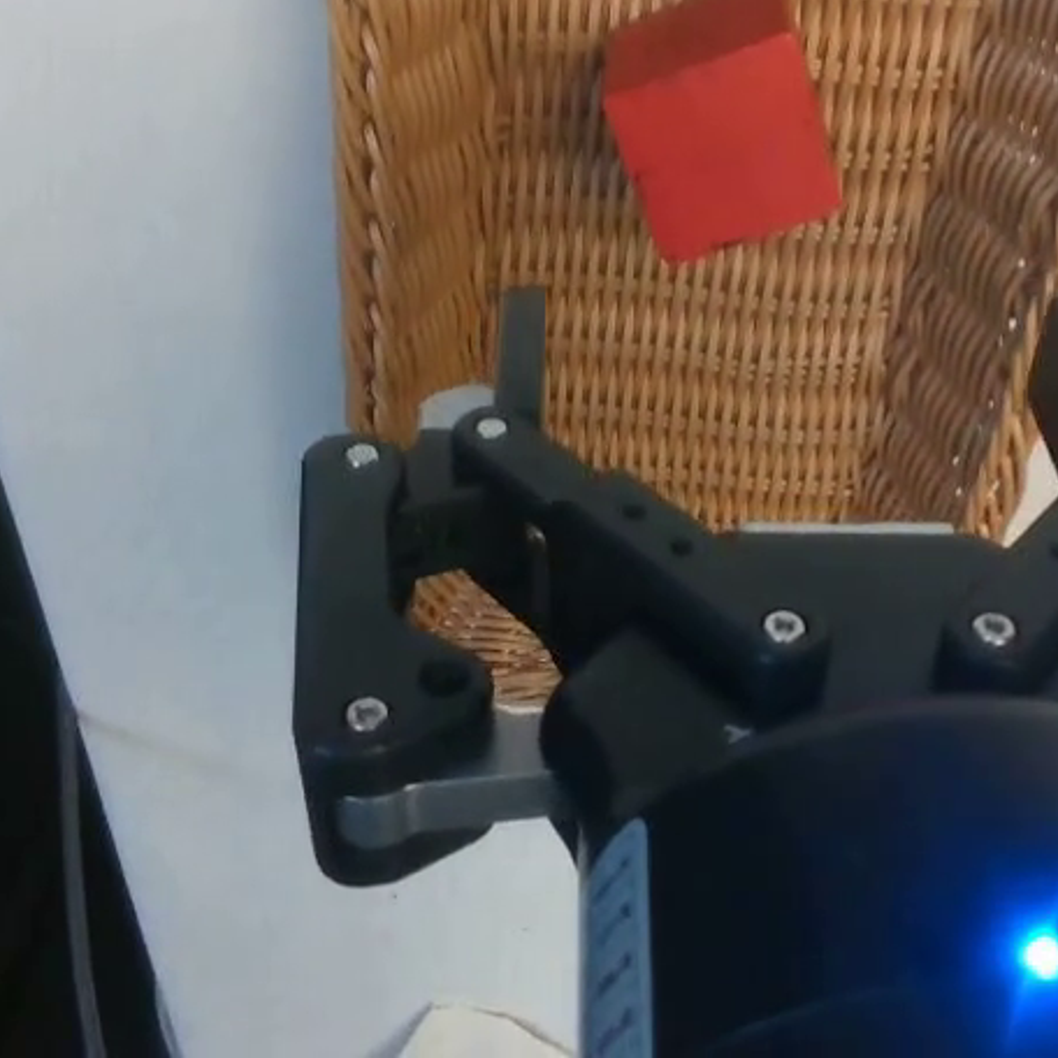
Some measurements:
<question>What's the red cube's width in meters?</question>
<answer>0.050 m.</answer>
